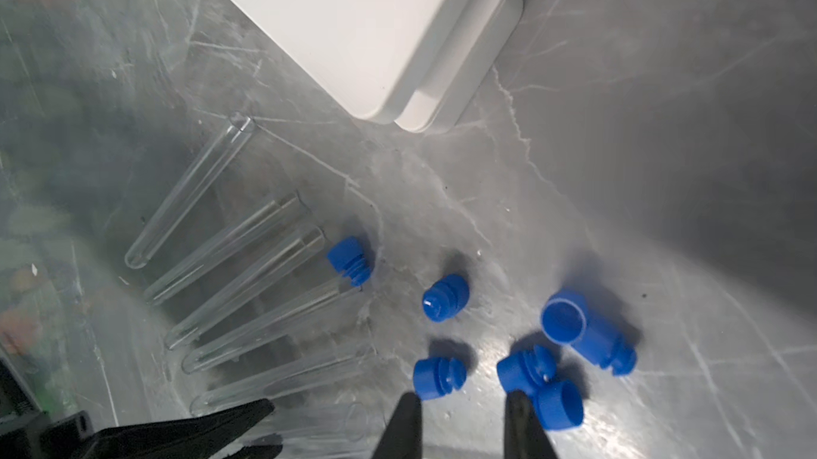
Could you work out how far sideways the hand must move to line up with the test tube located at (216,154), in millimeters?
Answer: Estimate: 147 mm left.
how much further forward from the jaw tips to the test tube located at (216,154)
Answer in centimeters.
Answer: Around 16.5 cm forward.
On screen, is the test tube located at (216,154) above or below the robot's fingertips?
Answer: In the picture, the test tube located at (216,154) is above the robot's fingertips.
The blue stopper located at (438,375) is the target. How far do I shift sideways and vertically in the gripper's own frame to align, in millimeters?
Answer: It's 6 mm left and 53 mm down in the gripper's frame.
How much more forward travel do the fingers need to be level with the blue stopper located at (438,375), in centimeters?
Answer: 5.5 cm forward.
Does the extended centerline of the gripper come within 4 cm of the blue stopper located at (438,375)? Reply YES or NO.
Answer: NO
